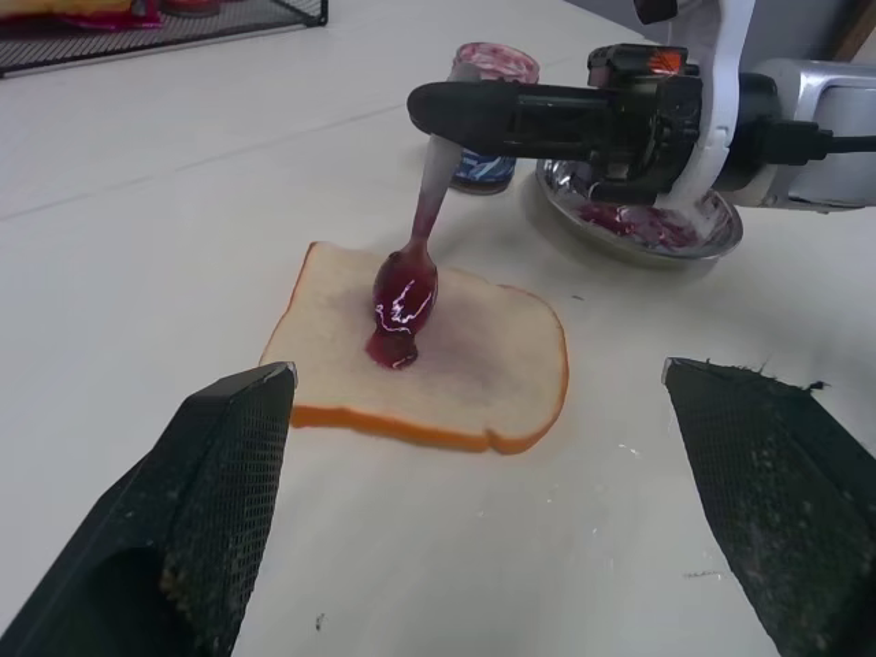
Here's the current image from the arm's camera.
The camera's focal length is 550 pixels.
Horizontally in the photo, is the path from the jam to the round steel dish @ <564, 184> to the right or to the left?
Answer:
right
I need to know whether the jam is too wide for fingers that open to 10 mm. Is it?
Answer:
yep
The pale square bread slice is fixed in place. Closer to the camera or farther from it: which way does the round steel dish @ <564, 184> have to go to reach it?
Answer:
closer
